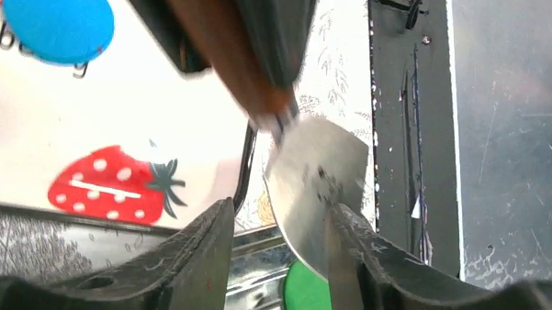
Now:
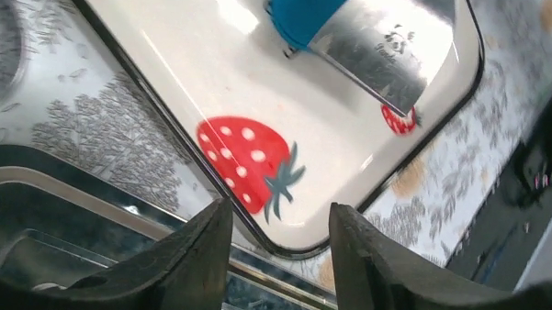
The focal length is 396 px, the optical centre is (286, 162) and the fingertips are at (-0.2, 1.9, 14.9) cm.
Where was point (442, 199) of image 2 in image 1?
[328, 78]
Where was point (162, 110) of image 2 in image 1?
[6, 205]
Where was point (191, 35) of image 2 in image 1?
out of view
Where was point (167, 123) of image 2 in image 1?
[21, 210]
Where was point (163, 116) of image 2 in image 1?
[12, 209]
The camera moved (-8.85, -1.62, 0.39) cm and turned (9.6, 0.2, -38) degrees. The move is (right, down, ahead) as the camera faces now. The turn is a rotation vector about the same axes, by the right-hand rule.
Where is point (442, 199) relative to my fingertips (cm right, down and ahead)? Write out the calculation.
Match in image 1: (328, 78)
Lens distortion: small
Without the rotation = (328, 78) rotated by (-9.6, -0.2, 38) degrees = (347, 183)
Disparity in x = 347 − 442 = -95 px
Pixels from centre = 347 − 286 = 61 px
Depth = (focal length × move right − pixels from centre × move ahead) ÷ disparity = (396 × (-8.85) − 61 × 0.39) ÷ (-95) = (-3504.6 − 23.79) ÷ (-95) = -3528.39 ÷ (-95) = 37.1 cm
Right of the camera = (x − centre x) × depth ÷ focal length = (442 − 286) × 37.1 ÷ 396 = 14.6 cm
Down from the camera = (y − centre y) × depth ÷ focal length = (199 − 162) × 37.1 ÷ 396 = 3.5 cm
Offset = (right, down, depth) − fingertips = (14.6, 3.5, 37.1) − (-0.2, 1.9, 14.9) = (14.8, 1.6, 22.2) cm
Is that point where the fingertips would close? no
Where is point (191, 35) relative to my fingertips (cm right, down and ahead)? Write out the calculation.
Match in image 1: out of view, so can't triangulate
Depth ≈ 23.7 cm
Right of the camera = (x − centre x) × depth ÷ focal length = (191 − 286) × 23.7 ÷ 396 = -5.7 cm
Down from the camera = (y − centre y) × depth ÷ focal length = (35 − 162) × 23.7 ÷ 396 = -7.6 cm
Offset = (right, down, depth) − fingertips = (-5.7, -7.6, 23.7) − (-0.2, 1.9, 14.9) = (-5.5, -9.5, 8.8) cm
Is that point where the fingertips would close? no
